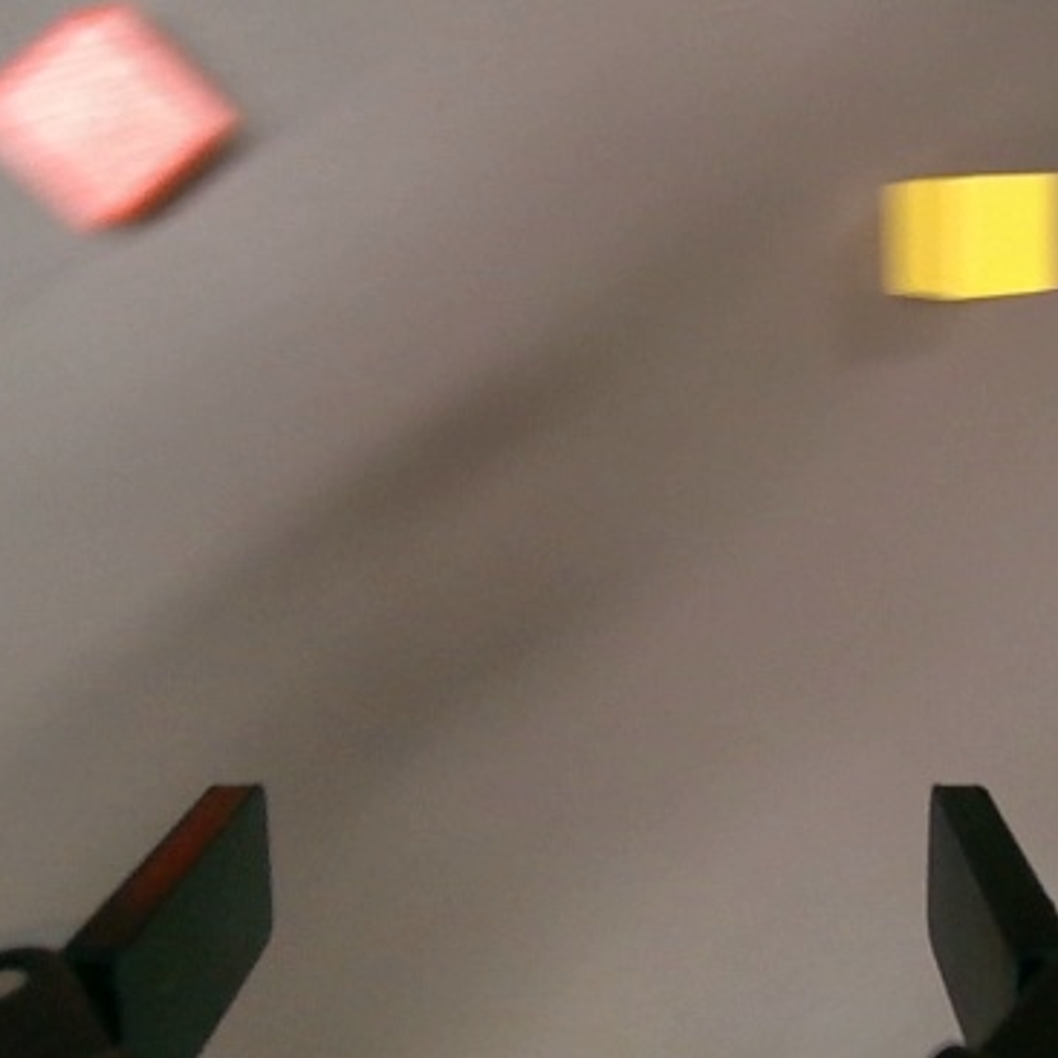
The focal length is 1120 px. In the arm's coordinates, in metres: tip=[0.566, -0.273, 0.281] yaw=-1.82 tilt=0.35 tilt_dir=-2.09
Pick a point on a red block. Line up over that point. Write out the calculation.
Red block: pixel (96, 117)
Where the gripper would land: (402, 425)
Offset right in the image ≈ -0.091 m
Offset up in the image ≈ 0.113 m
Image right, in the arm's axes = (cos(yaw), sin(yaw)) = (cos(-1.82), sin(-1.82)) = (-0.247, -0.969)
Image up, in the arm's axes = (-sin(yaw), cos(yaw)) = (0.969, -0.247)
Move = offset right × image right + offset up × image up = -0.091 × (-0.247, -0.969) + 0.113 × (0.969, -0.247) = (0.132, 0.060) m
New position = tip + move = (0.566, -0.273) + (0.132, 0.060) = (0.698, -0.213) m
Distance to move = √(0.132² + 0.060²) = 0.145 m
Lined up already (within 0.02 m)? 0.145 ≥ 0.02, so no
